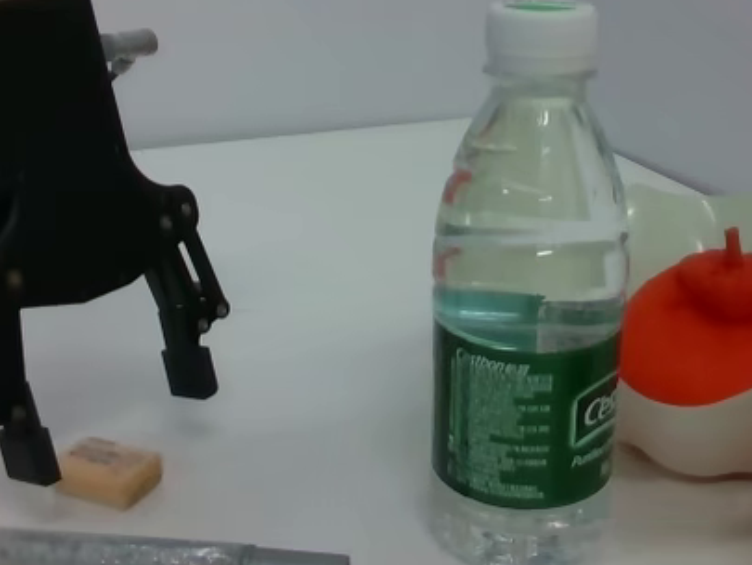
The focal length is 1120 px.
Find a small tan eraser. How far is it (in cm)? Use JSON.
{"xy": [112, 469], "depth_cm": 39.3}
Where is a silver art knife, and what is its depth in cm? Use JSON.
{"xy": [168, 562], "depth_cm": 34.8}
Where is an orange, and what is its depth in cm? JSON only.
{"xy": [728, 324], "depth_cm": 41.7}
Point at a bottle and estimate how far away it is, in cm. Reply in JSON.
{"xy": [530, 370], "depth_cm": 32.9}
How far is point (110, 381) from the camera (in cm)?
48.1
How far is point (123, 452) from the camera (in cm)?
40.3
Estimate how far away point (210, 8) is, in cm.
81.4
